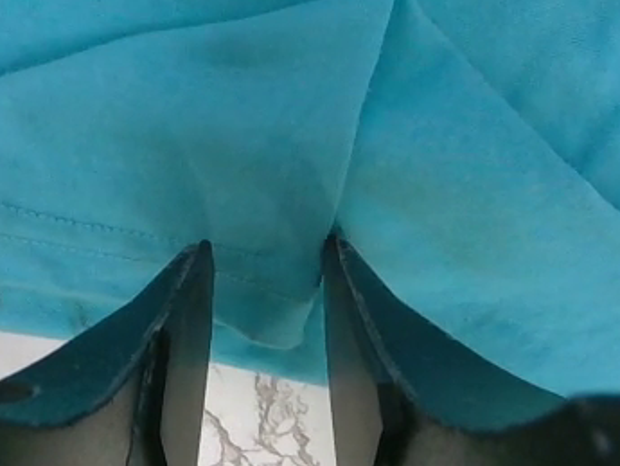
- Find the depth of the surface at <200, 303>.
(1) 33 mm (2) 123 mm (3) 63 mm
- 2
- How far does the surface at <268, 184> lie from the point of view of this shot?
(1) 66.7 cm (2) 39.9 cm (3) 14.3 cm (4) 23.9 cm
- 3
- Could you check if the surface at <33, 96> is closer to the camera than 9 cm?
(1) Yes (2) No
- 2
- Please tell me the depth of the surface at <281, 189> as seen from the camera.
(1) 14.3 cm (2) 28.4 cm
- 1
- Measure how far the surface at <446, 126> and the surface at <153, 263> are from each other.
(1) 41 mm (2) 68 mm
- 2
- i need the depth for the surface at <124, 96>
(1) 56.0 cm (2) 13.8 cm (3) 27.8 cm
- 2
